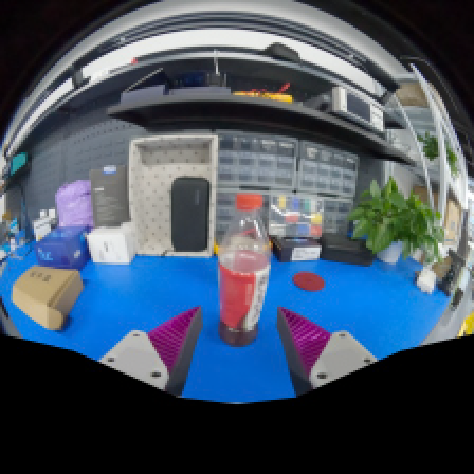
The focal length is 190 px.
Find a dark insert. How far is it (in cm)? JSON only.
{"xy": [174, 195], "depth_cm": 47.2}
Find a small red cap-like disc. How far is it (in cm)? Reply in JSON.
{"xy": [310, 280], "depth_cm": 45.1}
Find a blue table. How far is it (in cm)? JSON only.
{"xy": [128, 318], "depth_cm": 28.1}
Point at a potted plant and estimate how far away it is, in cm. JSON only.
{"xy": [394, 219], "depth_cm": 39.6}
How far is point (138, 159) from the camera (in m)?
0.452
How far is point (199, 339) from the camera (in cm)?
27.0
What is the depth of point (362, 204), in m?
0.571
